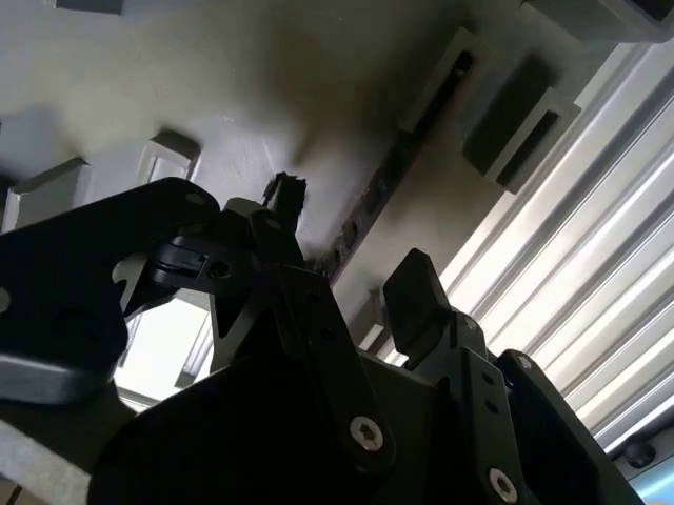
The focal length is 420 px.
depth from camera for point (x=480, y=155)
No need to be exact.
~16 cm
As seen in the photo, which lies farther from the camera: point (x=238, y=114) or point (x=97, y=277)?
Point (x=238, y=114)
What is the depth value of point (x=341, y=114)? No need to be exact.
~16 cm
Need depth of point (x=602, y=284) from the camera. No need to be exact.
~21 cm
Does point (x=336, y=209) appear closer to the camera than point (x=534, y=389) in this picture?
No
